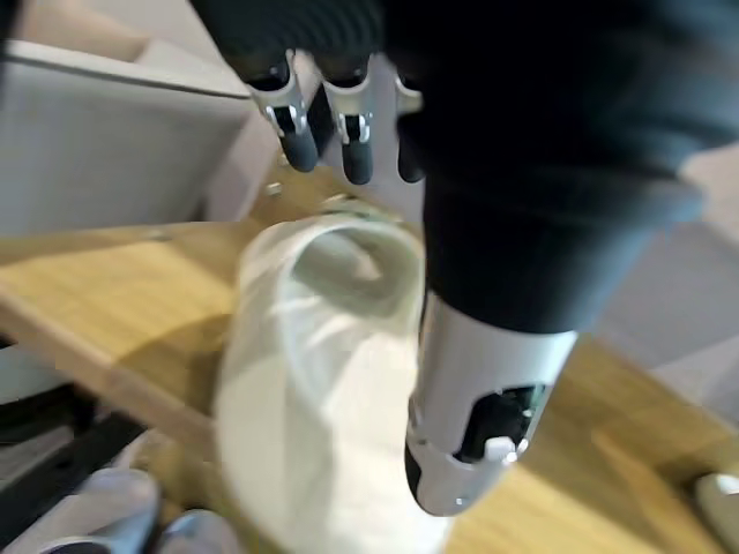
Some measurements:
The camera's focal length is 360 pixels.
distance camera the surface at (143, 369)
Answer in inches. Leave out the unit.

6.7

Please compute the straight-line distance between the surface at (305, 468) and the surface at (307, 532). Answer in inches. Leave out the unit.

0.9

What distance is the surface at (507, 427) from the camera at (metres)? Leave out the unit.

0.081

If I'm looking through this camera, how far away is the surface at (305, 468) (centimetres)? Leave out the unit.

14.3

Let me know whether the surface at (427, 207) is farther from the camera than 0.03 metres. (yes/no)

Yes

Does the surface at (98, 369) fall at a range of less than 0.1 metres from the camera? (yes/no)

No

